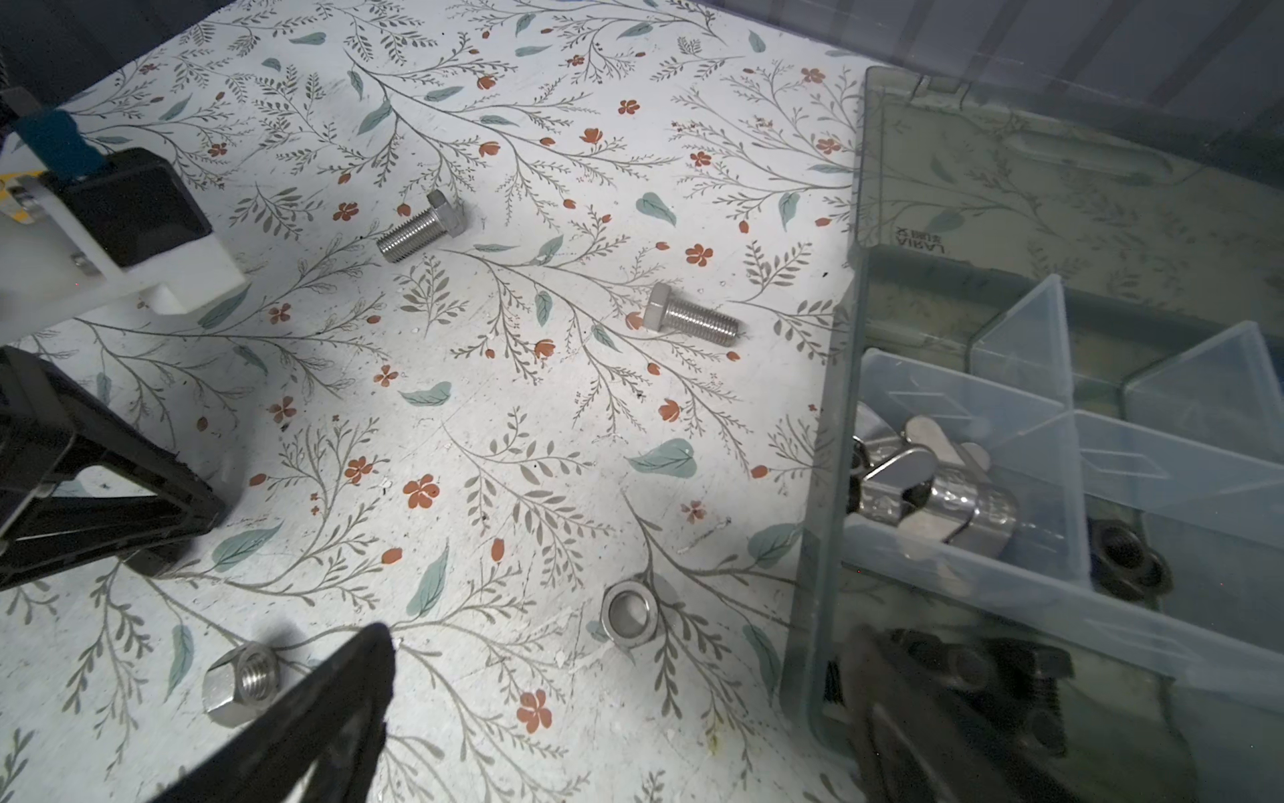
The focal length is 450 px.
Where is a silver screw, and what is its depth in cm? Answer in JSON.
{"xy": [675, 313], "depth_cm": 24.1}
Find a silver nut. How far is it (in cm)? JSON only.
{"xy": [243, 678], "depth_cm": 17.2}
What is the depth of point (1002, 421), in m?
0.187
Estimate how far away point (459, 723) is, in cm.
18.1
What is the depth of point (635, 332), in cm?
25.6
